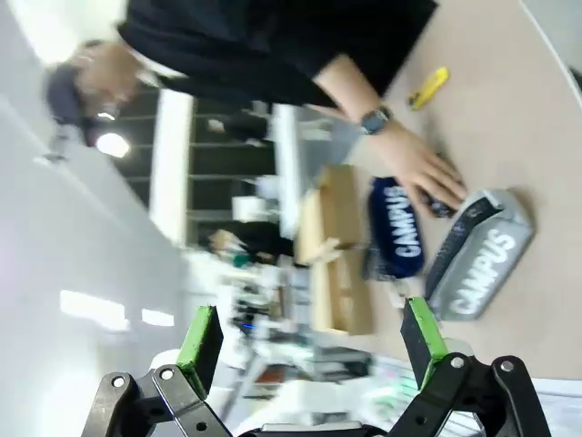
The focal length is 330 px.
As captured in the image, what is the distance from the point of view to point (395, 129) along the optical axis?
0.518 m

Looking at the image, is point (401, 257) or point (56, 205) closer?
point (401, 257)

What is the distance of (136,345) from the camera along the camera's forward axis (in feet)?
11.236

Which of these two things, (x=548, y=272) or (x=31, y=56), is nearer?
(x=548, y=272)

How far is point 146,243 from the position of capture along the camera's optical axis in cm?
422.3

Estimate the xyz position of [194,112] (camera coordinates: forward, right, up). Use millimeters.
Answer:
(6056, -1889, 2206)

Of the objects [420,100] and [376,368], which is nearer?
[420,100]

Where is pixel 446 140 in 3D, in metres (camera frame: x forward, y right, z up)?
(0.515, 0.269, 0.145)

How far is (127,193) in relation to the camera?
3.610 m

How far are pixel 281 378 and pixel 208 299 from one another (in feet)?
9.762

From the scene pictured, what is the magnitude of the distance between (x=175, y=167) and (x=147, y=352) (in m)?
3.345

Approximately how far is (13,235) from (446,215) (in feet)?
7.367

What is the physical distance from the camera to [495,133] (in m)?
0.392

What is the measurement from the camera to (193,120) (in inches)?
238.01

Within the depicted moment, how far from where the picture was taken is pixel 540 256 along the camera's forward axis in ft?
1.053

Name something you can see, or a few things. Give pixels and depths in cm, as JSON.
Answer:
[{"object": "grey pouch", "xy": [477, 256], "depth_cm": 38.9}]

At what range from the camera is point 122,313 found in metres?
3.160

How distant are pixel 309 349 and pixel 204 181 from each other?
431.3cm
